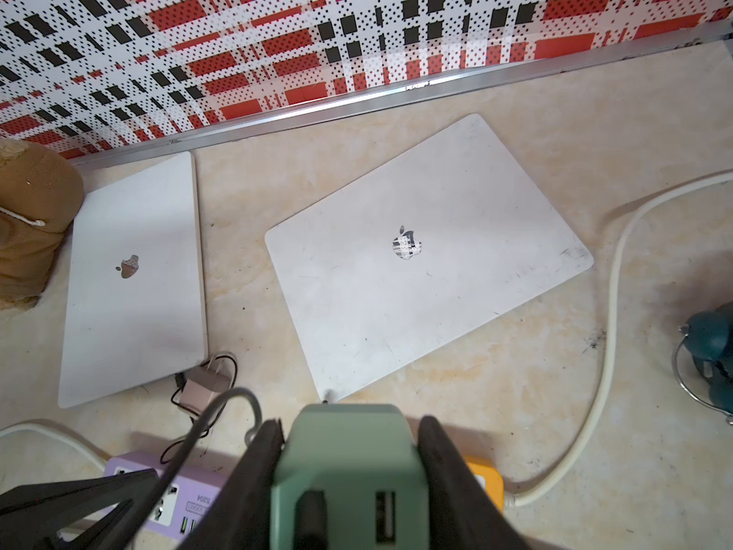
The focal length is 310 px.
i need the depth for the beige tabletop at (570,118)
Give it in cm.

About 39.5 centimetres.

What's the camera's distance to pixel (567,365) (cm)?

Roughly 31.0 centimetres.

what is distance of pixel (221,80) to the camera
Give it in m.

That's 0.437 metres.

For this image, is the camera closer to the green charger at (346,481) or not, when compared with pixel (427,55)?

Yes

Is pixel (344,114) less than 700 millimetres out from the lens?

Yes

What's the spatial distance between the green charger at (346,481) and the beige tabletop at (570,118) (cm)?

Roughly 46.7 centimetres.

